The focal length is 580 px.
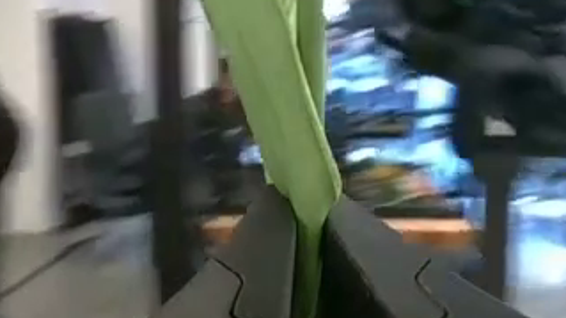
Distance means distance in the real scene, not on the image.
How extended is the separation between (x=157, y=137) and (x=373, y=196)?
4.518 ft

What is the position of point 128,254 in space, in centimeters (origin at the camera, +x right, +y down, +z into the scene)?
(-98.3, 60.2, 368.0)

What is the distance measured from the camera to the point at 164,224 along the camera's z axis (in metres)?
0.651

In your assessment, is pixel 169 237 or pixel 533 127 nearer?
pixel 533 127

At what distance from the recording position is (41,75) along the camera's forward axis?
374.7 centimetres

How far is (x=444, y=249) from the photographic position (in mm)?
1606

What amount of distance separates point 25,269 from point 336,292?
12.421 feet

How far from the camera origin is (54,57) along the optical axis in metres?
3.745

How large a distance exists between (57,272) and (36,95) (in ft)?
3.900

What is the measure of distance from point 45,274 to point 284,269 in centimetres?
366.3

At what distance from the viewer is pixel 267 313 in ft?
0.207

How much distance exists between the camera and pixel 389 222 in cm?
165.6

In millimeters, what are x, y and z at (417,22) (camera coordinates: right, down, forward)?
(91, -94, 392)

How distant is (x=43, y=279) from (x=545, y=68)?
11.375ft

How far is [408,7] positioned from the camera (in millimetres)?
389

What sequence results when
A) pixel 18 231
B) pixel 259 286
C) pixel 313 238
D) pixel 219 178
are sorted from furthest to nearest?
1. pixel 18 231
2. pixel 219 178
3. pixel 313 238
4. pixel 259 286

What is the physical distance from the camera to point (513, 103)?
1.060ft

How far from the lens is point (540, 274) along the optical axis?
3428 mm

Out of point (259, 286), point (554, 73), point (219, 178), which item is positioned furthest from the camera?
point (219, 178)

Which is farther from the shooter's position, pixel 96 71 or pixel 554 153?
pixel 96 71

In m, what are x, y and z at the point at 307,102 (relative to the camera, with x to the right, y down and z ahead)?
(0.004, -0.010, 0.098)

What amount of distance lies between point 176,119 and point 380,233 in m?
0.567

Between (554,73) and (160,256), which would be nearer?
(554,73)
